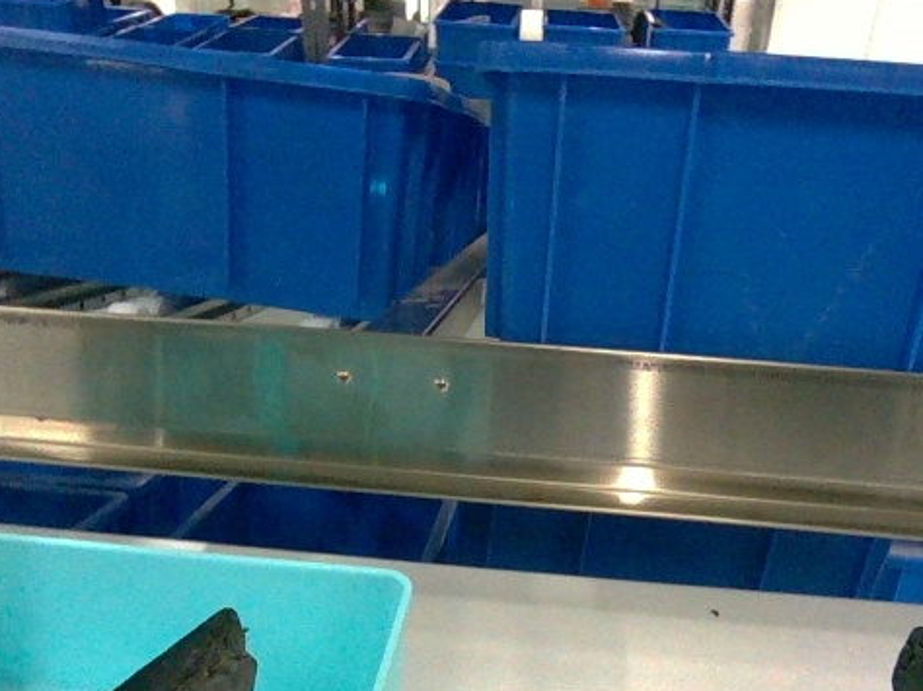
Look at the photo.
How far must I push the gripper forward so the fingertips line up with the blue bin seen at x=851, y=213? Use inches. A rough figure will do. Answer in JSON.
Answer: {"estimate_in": 14}
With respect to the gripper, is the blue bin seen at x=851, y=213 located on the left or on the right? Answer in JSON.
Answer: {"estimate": "right"}
